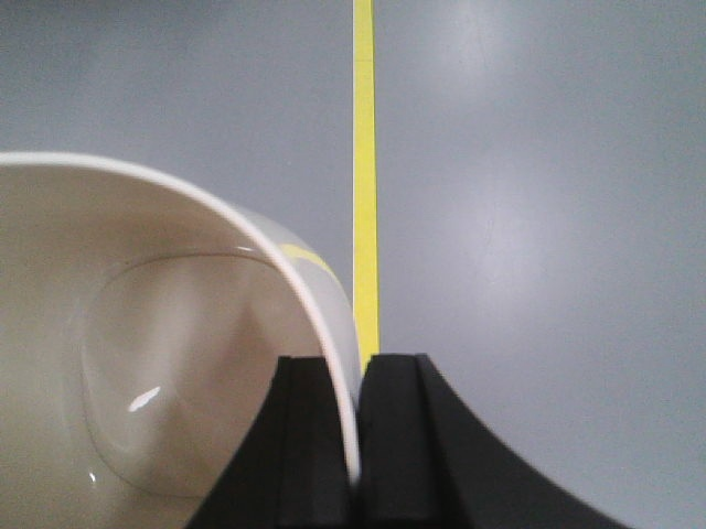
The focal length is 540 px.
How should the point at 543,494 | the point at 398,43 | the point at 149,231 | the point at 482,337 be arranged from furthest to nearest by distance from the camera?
1. the point at 398,43
2. the point at 482,337
3. the point at 149,231
4. the point at 543,494

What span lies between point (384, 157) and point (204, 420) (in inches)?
48.51

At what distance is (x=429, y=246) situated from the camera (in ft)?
4.057

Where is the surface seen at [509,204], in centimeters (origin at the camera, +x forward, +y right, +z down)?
(127.6, 36.5, -9.9)

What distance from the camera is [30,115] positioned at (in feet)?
5.037

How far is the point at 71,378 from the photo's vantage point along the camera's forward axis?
0.599 feet

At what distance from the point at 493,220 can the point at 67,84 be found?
1.264m

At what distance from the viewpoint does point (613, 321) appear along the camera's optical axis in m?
1.123

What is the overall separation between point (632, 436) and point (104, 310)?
1101 millimetres

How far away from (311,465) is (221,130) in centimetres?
145.5

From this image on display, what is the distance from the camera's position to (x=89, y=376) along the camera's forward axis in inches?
7.26

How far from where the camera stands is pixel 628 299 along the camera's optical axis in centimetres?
114.5

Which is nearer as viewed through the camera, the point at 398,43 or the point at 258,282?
the point at 258,282

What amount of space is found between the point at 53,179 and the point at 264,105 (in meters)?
1.430

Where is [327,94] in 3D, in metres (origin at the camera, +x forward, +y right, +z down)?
(1.495, -0.070, -0.418)

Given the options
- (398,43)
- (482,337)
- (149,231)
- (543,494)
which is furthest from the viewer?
(398,43)

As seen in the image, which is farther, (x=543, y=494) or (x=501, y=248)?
(x=501, y=248)

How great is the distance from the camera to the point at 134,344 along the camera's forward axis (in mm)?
185

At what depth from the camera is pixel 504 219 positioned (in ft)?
4.120

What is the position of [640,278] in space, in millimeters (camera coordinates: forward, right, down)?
(1167, 610, 67)

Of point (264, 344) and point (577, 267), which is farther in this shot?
point (577, 267)

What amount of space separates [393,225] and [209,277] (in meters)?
1.104

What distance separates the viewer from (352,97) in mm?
1488
